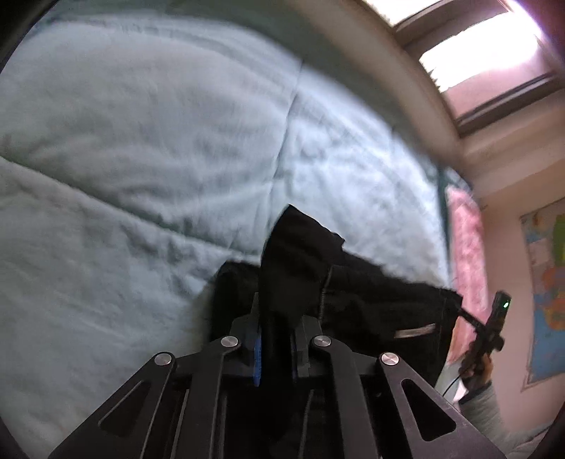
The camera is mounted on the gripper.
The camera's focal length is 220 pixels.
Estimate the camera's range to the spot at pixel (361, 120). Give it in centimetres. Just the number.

49.0

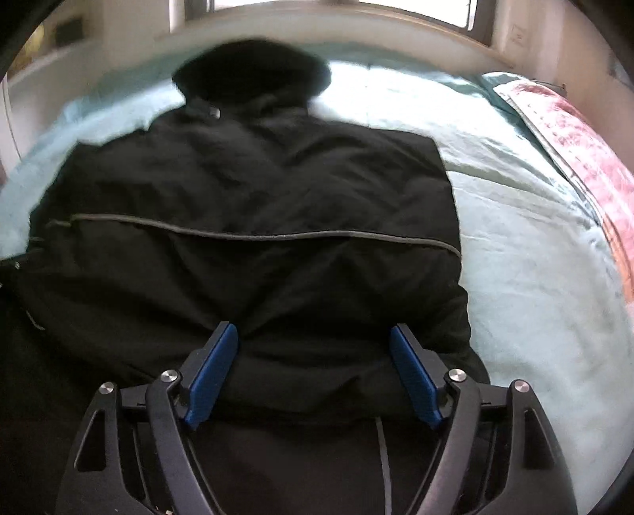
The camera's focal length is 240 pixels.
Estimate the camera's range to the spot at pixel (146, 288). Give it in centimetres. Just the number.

11.4

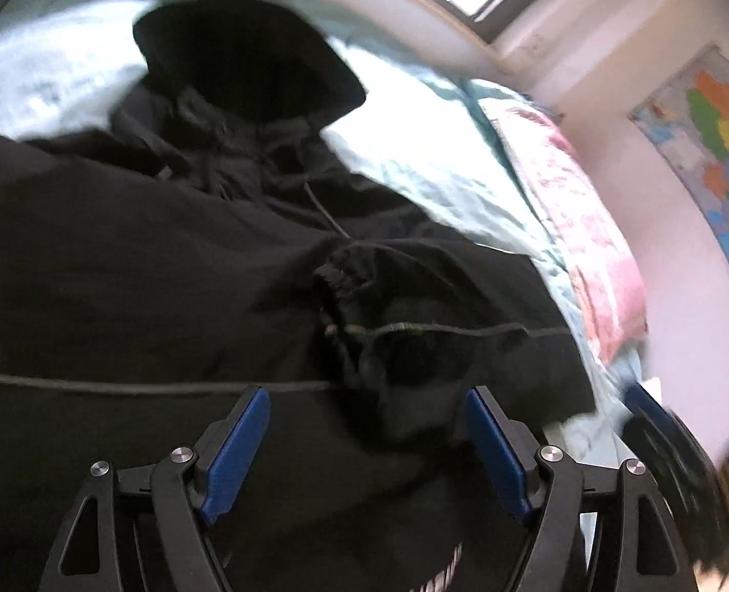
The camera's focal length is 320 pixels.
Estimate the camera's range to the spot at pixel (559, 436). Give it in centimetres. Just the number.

30.9

